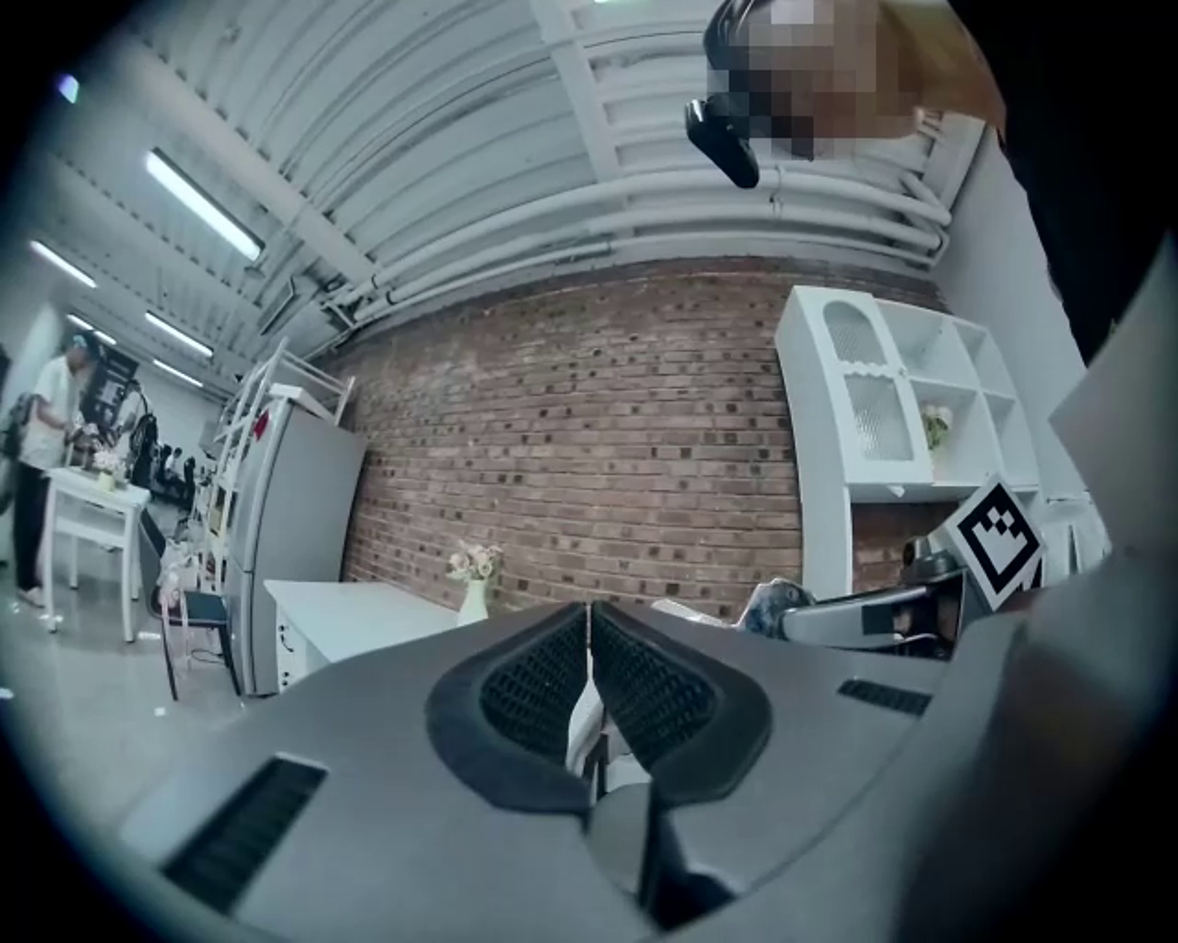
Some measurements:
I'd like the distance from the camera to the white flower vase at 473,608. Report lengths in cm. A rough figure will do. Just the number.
78

